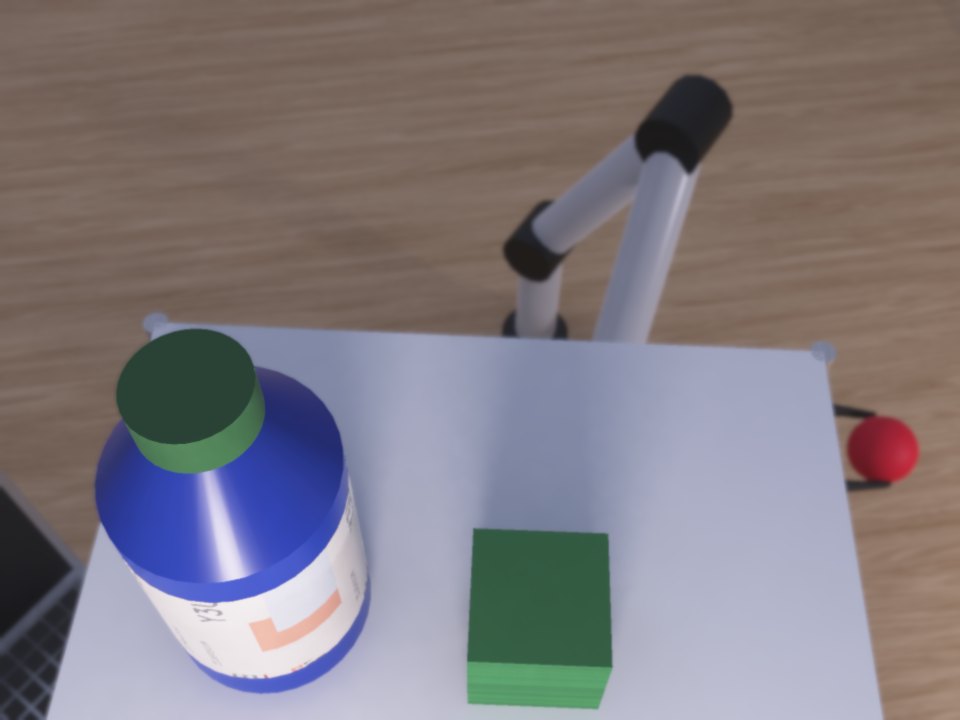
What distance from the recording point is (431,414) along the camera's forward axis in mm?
369

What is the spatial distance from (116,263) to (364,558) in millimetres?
966

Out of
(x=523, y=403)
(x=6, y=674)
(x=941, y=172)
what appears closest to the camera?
(x=523, y=403)

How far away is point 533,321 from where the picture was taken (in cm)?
105.2

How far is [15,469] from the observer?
103.9 cm

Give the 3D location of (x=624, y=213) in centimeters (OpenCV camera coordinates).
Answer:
(16.9, -17.1, 123.3)

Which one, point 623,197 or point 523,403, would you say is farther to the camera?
point 623,197

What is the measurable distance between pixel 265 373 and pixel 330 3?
128.7 centimetres

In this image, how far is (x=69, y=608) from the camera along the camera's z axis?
0.946 m

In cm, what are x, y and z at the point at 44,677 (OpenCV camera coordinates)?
(-37.7, 27.5, 91.1)

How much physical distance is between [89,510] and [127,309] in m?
0.242

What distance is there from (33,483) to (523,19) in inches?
33.95

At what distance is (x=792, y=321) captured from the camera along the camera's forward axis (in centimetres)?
114.6

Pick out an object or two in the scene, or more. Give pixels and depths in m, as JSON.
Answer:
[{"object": "bottle", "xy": [235, 512], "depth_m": 0.239}]

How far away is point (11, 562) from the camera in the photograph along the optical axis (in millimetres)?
899

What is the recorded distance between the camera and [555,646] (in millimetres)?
283

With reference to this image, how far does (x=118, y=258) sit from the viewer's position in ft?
3.904

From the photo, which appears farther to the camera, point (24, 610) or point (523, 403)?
point (24, 610)
